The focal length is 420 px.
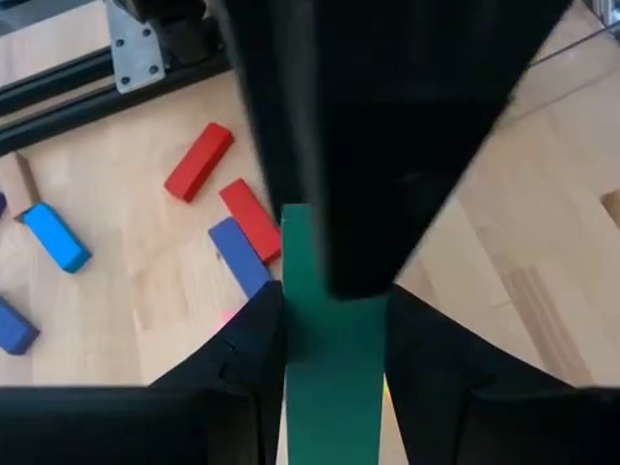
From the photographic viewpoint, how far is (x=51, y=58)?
47.1 cm

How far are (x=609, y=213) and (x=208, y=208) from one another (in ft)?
1.044

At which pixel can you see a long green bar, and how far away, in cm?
(330, 355), 9.7 cm

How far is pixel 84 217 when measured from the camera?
1.260 feet

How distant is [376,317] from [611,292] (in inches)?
11.22

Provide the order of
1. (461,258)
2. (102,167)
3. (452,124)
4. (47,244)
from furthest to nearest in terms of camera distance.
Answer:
(102,167) > (47,244) > (461,258) > (452,124)

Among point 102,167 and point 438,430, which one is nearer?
point 438,430

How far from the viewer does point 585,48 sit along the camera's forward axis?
0.376 metres

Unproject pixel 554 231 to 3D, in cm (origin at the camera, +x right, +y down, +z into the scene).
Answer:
(18.4, 0.0, 32.0)

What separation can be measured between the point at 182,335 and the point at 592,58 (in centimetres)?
42.1

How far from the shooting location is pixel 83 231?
1.242 ft

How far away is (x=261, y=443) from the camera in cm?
6.8

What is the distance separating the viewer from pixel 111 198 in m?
0.388

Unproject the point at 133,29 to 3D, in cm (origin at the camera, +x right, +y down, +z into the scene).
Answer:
(-18.4, -21.2, 42.8)

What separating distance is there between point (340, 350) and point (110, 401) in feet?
0.223

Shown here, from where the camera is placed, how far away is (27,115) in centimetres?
44.2

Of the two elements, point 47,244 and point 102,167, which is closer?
point 47,244

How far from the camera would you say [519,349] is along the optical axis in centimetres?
29.3
